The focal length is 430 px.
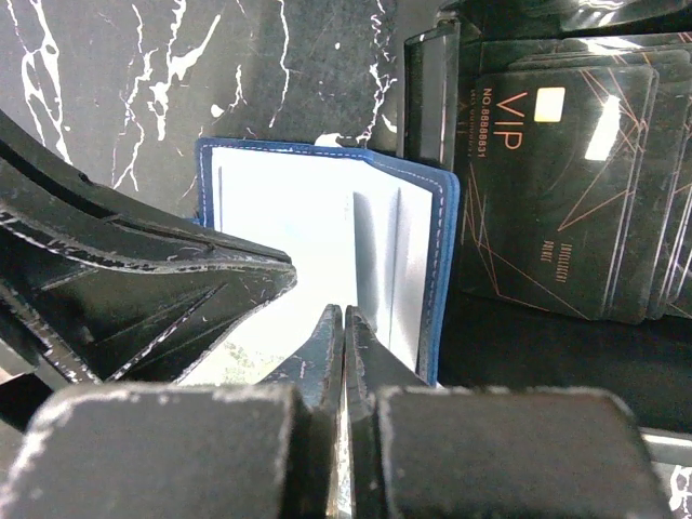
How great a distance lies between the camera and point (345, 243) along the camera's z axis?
7.38 inches

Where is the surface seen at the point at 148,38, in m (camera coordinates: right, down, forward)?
(-0.093, -0.104, 0.193)

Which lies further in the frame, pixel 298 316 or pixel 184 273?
pixel 298 316

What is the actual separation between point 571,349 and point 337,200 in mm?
105

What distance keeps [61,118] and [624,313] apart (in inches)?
10.92

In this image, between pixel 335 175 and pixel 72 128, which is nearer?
pixel 335 175

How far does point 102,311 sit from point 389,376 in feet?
0.299

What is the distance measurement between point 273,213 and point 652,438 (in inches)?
6.25

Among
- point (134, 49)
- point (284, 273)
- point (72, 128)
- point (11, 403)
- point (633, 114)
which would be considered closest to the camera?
point (11, 403)

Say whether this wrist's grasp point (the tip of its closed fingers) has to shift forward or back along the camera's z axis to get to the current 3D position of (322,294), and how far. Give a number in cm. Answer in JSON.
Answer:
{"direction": "forward", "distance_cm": 5.5}

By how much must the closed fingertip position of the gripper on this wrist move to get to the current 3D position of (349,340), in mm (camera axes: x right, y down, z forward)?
(2, 1, -38)

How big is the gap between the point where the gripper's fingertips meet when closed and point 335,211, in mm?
55

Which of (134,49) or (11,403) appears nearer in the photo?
(11,403)

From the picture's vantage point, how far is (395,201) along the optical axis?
14.5 cm

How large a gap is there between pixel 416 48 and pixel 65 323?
0.128 metres

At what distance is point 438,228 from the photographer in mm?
112

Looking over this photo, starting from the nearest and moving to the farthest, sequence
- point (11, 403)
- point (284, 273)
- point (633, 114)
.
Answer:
point (11, 403), point (633, 114), point (284, 273)

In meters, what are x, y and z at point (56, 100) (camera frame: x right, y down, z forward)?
(-0.153, -0.086, 0.218)

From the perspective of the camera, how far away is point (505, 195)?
0.160 m

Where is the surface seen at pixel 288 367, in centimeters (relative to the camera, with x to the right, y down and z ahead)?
(-1.3, 2.2, 9.2)

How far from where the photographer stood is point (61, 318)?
10.9 centimetres

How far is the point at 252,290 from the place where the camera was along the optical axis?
162 millimetres

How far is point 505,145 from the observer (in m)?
0.155

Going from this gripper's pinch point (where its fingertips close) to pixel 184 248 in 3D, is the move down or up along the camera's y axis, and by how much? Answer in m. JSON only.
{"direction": "up", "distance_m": 0.024}

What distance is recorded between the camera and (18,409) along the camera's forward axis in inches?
4.07

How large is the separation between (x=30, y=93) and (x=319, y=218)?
6.85 inches

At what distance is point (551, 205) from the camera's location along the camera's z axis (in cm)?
15.2
